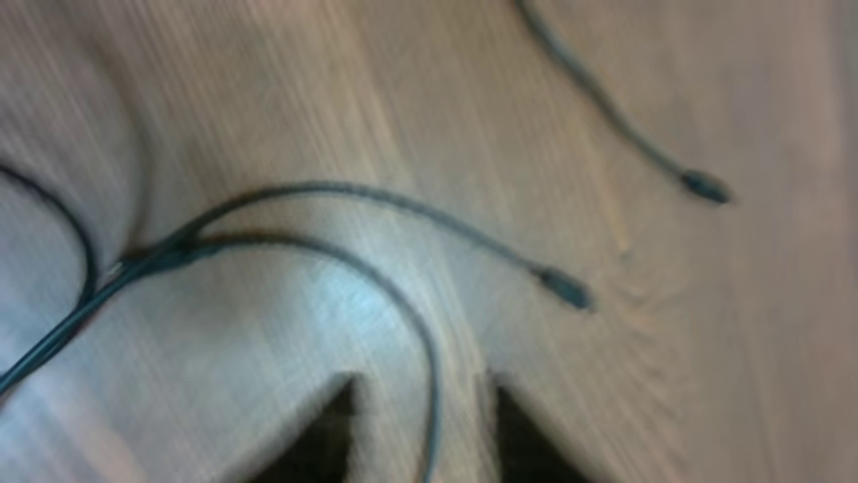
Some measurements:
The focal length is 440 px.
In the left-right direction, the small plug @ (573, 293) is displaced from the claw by 8.8cm to the right.
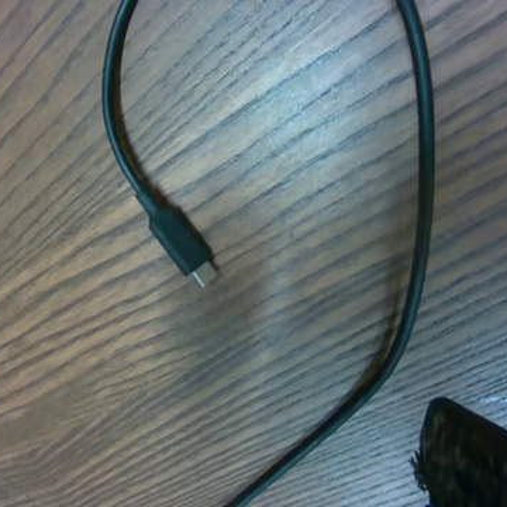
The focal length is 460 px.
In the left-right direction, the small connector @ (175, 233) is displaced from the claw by 1.0cm to the left.
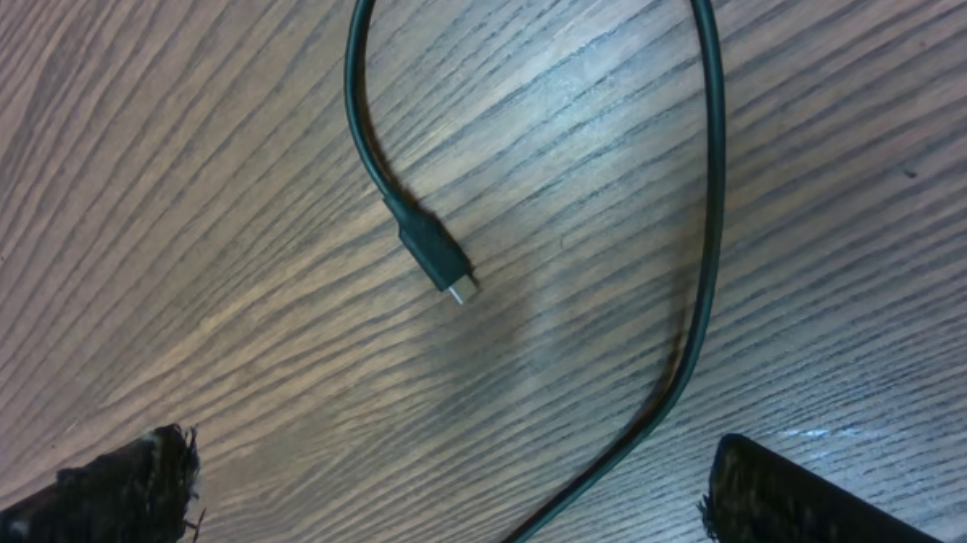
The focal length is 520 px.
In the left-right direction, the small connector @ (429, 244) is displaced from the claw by 1.0cm to the left.
